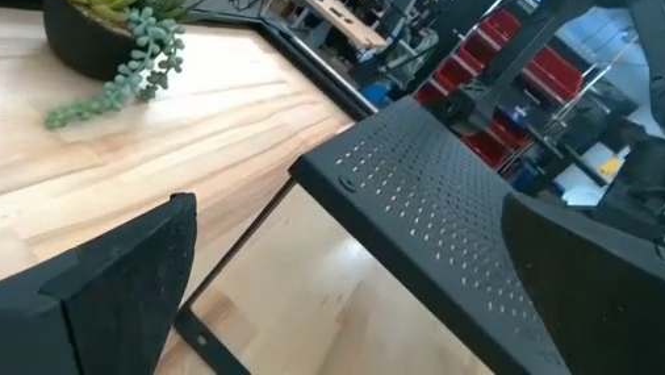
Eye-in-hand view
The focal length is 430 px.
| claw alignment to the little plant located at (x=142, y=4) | Left: 6.2 inches, up: 1.7 inches |
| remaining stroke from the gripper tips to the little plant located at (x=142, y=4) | 10.9 inches |
